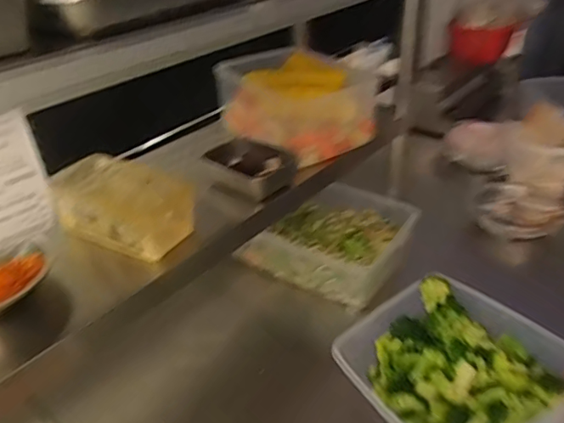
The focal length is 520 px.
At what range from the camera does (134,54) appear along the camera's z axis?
1.696 feet

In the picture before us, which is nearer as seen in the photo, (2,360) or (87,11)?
(87,11)

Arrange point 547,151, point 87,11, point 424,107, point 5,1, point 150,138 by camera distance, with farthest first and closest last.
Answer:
point 424,107 > point 547,151 > point 150,138 > point 87,11 > point 5,1

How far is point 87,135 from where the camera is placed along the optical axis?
109.7cm

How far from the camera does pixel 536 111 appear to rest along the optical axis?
1.256 metres

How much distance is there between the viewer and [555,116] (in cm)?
127.0

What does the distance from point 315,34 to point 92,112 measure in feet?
2.637

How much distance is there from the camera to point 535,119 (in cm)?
125.4

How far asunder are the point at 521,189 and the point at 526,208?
0.076m

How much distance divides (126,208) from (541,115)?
104.1 cm

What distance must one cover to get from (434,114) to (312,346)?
84.4 centimetres

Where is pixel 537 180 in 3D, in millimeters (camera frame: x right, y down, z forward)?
(630, -76, 1282)

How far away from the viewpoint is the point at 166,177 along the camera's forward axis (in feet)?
2.261

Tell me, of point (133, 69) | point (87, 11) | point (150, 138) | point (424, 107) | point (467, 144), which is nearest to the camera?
point (87, 11)

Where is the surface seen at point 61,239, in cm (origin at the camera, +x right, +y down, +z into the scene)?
(-29.9, 3.8, 71.4)

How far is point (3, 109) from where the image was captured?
43.7 cm

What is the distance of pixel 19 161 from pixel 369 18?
1.310 meters

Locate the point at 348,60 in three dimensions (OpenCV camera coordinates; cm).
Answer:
(19.2, -43.3, 150.0)

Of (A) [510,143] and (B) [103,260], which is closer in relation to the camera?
(B) [103,260]

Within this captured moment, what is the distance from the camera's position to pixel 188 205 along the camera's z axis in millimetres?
695

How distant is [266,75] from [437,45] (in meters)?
1.002

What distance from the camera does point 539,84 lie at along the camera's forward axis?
5.542ft

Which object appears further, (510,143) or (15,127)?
(510,143)
